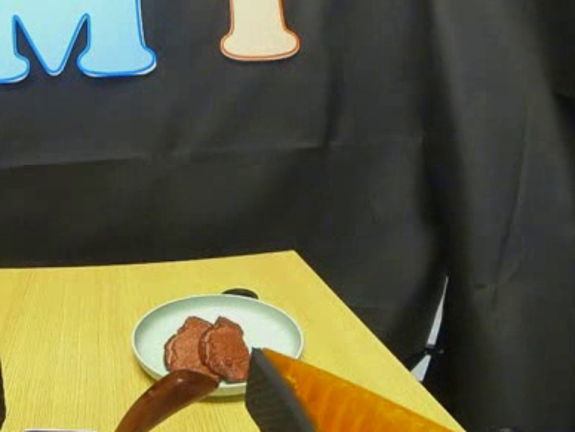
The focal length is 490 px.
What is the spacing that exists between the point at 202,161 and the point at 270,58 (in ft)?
0.845

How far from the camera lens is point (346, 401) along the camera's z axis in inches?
4.76

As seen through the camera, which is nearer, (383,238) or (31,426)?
(31,426)

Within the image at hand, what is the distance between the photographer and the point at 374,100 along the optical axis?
0.916 meters

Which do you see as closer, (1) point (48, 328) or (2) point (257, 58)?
(1) point (48, 328)

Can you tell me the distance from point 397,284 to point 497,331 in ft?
0.856

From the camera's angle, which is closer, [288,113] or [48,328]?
[48,328]

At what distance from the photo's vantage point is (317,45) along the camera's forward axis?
2.896 feet

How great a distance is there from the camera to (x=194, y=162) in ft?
2.873

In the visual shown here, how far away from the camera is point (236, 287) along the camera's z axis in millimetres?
705

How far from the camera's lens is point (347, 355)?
542mm

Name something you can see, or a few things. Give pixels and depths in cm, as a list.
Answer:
- desk [89, 316]: 58.8 cm

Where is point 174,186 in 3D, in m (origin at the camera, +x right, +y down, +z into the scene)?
(-0.211, -0.062, 0.876)

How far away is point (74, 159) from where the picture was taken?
80.4cm

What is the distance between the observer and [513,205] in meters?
0.797

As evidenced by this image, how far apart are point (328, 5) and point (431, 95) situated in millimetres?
284

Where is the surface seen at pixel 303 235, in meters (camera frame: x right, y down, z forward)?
(0.033, 0.044, 0.971)

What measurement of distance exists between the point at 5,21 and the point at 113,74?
0.783 ft
